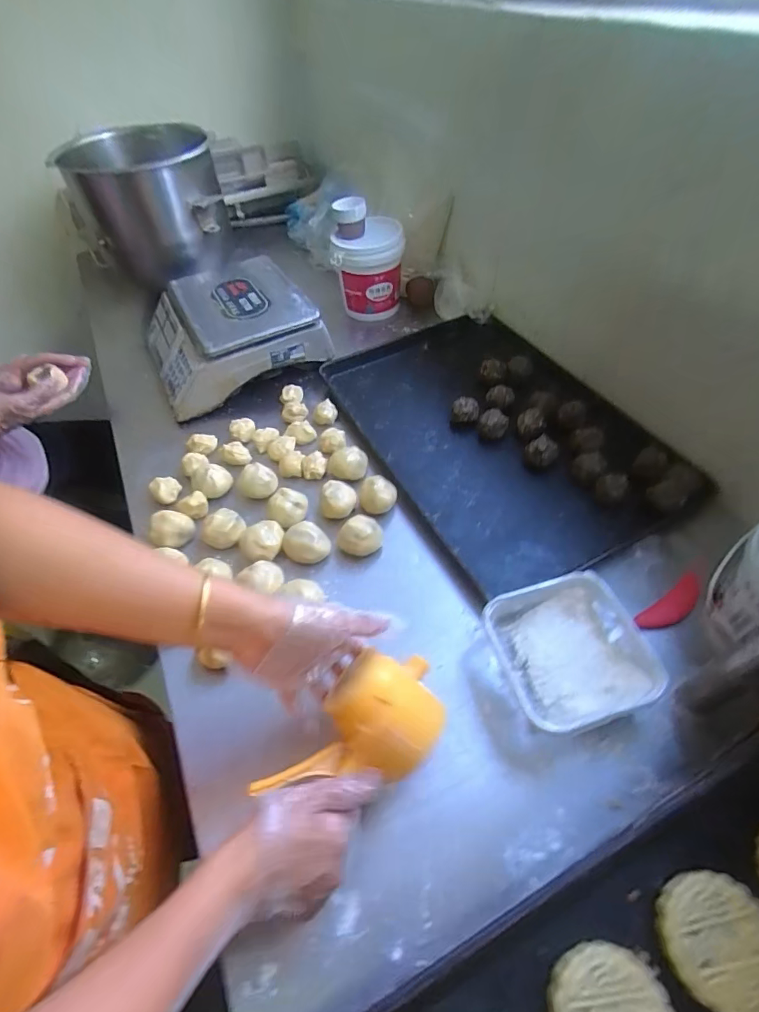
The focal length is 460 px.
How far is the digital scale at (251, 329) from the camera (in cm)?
93.7
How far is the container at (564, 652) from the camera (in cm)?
52.9
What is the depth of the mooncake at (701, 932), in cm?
31.5
